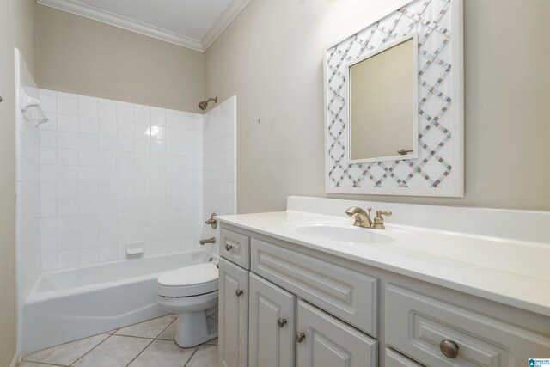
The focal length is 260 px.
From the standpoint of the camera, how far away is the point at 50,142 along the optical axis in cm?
214

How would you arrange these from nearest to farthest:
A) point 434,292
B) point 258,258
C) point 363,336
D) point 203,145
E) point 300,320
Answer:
point 434,292, point 363,336, point 300,320, point 258,258, point 203,145

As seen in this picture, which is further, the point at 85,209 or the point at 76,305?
the point at 85,209

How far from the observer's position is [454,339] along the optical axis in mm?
501

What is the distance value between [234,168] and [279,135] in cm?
68

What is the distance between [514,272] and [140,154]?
2.75 meters

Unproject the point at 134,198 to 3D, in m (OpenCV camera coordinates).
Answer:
(-1.36, 0.14, 2.51)

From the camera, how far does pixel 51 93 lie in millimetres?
2160

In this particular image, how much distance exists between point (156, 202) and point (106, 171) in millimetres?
528

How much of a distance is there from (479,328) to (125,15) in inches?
124

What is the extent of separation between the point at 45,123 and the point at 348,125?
2.41 metres

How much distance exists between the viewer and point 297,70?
1.60 metres

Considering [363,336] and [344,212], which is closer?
[363,336]

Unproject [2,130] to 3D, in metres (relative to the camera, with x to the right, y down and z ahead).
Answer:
(-1.37, -0.27, 1.30)

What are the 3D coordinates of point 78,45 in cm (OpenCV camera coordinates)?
(-173, -122, 228)

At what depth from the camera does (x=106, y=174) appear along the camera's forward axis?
93.9 inches

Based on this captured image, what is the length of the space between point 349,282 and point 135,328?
1.94 metres

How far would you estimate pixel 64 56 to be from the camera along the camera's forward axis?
87.1 inches

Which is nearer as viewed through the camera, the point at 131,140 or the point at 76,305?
the point at 76,305

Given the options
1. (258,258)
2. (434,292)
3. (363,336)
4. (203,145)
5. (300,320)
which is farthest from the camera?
(203,145)

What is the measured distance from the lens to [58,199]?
217 centimetres

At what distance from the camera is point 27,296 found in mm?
1709

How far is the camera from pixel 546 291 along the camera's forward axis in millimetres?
443
